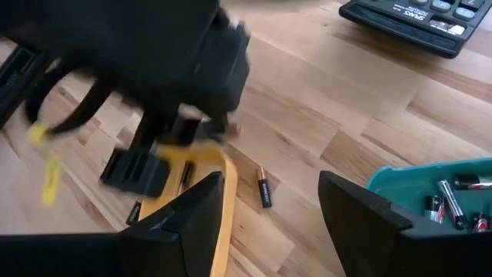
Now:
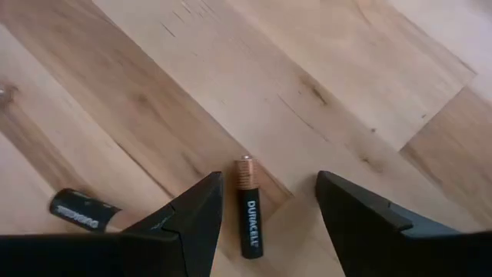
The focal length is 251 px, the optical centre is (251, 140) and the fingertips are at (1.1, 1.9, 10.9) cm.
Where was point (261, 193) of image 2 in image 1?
[268, 182]
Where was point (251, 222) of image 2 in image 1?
[265, 192]
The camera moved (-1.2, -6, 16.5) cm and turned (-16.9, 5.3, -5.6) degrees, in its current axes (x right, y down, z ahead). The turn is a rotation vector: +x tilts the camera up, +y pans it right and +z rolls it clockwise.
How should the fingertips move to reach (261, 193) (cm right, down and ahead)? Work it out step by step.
In image 1: (268, 182)
Lens distortion: small
With the camera's turn undone = (268, 182) rotated by (16.9, -5.3, 5.6) degrees = (244, 108)
Parallax in y = 108 - 193 = -85 px
Pixels from centre = 108 - 140 = -32 px
Depth = (focal length * move down - pixels from centre * move ahead) / parallax = (251 * (-6) - (-32) * 16.5) / (-85) = (-1506 - (-528)) / (-85) = -978 / (-85) = 11.5 cm
Right of the camera = (x - centre x) * depth / focal length = (261 - 251) * 11.5 / 251 = 0.5 cm
Down from the camera = (y - centre y) * depth / focal length = (193 - 140) * 11.5 / 251 = 2.4 cm
Offset = (right, down, depth) - fingertips = (0.5, 2.4, 11.5) - (1.1, 1.9, 10.9) = (-0.6, 0.5, 0.6) cm
If I closed now, would that point be between the fingertips? yes
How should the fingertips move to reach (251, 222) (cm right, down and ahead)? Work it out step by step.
In image 1: (265, 192)
Lens distortion: small
With the camera's turn undone = (265, 192) rotated by (16.9, -5.3, 5.6) degrees = (240, 117)
Parallax in y = 117 - 222 = -105 px
Pixels from centre = 117 - 140 = -23 px
Depth = (focal length * move down - pixels from centre * move ahead) / parallax = (251 * (-6) - (-23) * 16.5) / (-105) = (-1506 - (-379.5)) / (-105) = -1126.5 / (-105) = 10.7 cm
Right of the camera = (x - centre x) * depth / focal length = (251 - 251) * 10.7 / 251 = 0.0 cm
Down from the camera = (y - centre y) * depth / focal length = (222 - 140) * 10.7 / 251 = 3.5 cm
Offset = (right, down, depth) - fingertips = (0.0, 3.5, 10.7) - (1.1, 1.9, 10.9) = (-1.1, 1.6, -0.2) cm
If I closed now, would that point be between the fingertips? maybe
